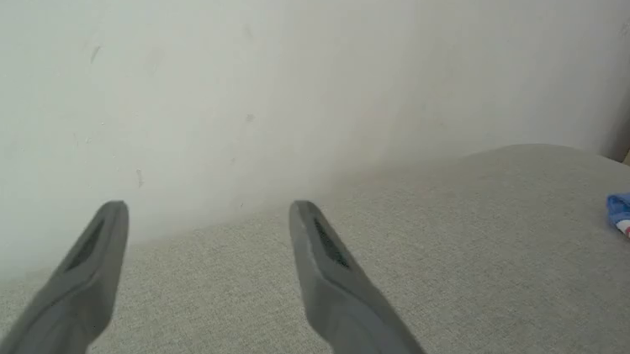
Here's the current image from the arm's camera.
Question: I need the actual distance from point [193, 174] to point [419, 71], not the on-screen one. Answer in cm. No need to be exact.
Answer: 32 cm

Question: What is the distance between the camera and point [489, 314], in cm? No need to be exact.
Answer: 27 cm

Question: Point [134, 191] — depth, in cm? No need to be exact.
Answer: 39 cm

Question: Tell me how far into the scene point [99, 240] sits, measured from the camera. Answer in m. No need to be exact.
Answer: 0.08 m

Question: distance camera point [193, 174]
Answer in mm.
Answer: 427 mm

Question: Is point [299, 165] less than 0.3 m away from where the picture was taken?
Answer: no

